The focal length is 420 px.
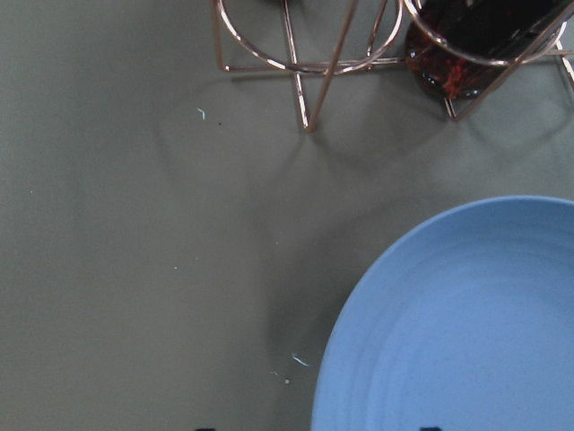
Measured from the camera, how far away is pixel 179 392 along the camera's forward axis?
0.193 metres

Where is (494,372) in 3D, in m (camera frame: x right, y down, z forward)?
(0.105, 0.078, 0.210)

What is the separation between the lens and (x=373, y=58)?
240mm

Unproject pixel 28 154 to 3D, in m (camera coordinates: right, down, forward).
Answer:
(-0.136, -0.033, 0.218)

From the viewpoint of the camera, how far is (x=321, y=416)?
0.180 meters

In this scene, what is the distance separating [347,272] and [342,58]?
0.430 feet

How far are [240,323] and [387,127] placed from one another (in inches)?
5.46

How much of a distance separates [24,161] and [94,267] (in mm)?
69

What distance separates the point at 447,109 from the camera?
0.252m

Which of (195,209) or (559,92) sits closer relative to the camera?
(195,209)

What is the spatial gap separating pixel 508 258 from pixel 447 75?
0.345 feet

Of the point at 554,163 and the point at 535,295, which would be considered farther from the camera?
the point at 554,163

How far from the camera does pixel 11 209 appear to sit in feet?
0.685

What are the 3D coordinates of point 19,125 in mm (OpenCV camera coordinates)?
(-143, -49, 222)

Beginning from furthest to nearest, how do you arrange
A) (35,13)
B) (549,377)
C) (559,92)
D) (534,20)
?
1. (559,92)
2. (35,13)
3. (549,377)
4. (534,20)

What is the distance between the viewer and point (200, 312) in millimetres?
204

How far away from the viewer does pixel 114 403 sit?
0.621 ft

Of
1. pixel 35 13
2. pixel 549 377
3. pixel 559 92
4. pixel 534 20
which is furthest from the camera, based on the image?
pixel 559 92

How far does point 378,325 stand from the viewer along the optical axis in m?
0.202

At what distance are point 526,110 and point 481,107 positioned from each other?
0.029 m

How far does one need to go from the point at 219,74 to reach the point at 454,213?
15.1 centimetres

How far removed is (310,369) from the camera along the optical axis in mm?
203

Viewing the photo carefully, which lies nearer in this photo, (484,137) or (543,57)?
(484,137)
